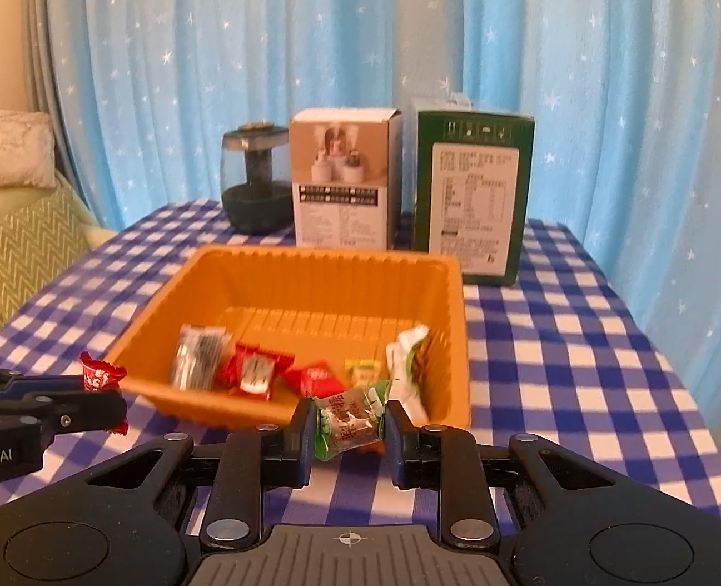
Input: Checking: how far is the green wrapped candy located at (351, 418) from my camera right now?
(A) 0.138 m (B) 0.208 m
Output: A
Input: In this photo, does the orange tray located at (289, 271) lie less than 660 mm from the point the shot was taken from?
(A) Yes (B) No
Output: A
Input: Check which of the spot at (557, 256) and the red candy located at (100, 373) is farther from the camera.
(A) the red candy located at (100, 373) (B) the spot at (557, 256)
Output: B
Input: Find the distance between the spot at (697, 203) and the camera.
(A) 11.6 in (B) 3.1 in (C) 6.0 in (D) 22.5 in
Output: D
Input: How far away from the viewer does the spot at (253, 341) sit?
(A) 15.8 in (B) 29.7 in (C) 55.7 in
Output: A
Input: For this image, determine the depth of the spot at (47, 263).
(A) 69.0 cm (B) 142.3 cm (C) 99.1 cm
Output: C
